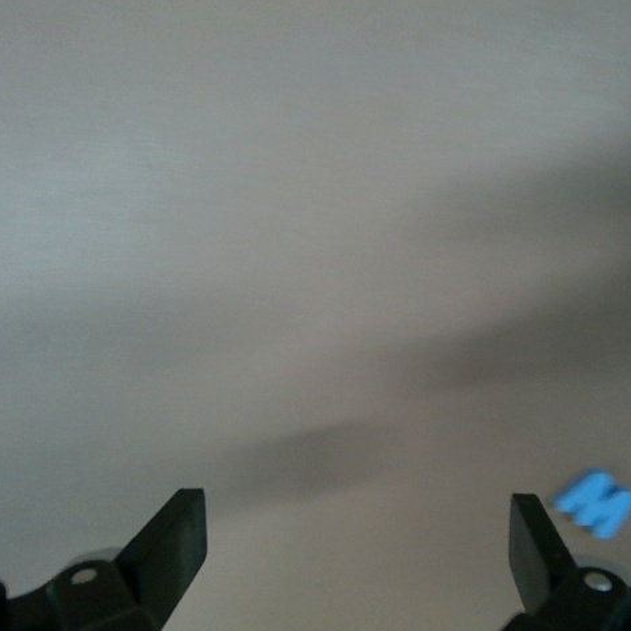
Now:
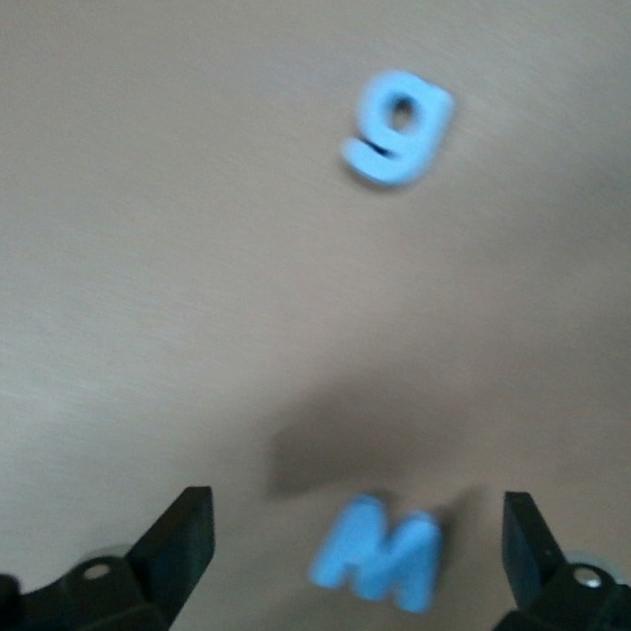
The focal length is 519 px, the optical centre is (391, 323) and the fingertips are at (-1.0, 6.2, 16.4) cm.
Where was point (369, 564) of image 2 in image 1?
[591, 506]
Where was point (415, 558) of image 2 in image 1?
[615, 508]
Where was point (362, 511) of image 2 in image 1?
[598, 476]
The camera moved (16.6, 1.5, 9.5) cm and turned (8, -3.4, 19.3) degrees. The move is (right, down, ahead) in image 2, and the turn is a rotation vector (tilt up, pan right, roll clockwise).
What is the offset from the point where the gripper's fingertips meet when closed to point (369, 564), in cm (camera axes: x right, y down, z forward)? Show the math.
In image 1: (591, 506)
Lens distortion: small
Corrected for the turn = (591, 506) rotated by (-8, 3.4, -19.3) degrees = (705, 507)
Shift in x = 705 - 369 = 336 px
Pixels from centre = 705 - 391 = 314 px
Depth = (focal length × move right - pixels from centre × move ahead) / shift = (519 × 16.6 - 314 × 9.5) / 336 = (8615.4 - 2983) / 336 = 5632.4 / 336 = 16.8 cm
Right of the camera = (x - centre x) × depth / focal length = (369 - 391) × 16.8 / 519 = -0.7 cm
Down from the camera = (y - centre y) × depth / focal length = (564 - 323) × 16.8 / 519 = 7.8 cm
From the fingertips = (right, down, depth) - fingertips = (-0.7, 7.8, 16.8) - (-1.0, 6.2, 16.4) = (0.3, 1.6, 0.4) cm
Would the fingertips close on that exact spot? maybe
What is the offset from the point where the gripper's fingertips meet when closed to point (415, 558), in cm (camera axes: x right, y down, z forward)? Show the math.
In image 1: (615, 508)
Lens distortion: small
Corrected for the turn = (615, 508) rotated by (-8, 3.4, -19.3) degrees = (731, 501)
Shift in x = 731 - 415 = 316 px
Pixels from centre = 731 - 391 = 340 px
Depth = (focal length × move right - pixels from centre × move ahead) / shift = (519 × 16.6 - 340 × 9.5) / 316 = (8615.4 - 3230) / 316 = 5385.4 / 316 = 17.0 cm
Right of the camera = (x - centre x) × depth / focal length = (415 - 391) × 17.0 / 519 = 0.8 cm
Down from the camera = (y - centre y) × depth / focal length = (558 - 323) × 17.0 / 519 = 7.7 cm
From the fingertips = (right, down, depth) - fingertips = (0.8, 7.7, 17.0) - (-1.0, 6.2, 16.4) = (1.8, 1.5, 0.6) cm
Would the fingertips close on that exact spot? maybe
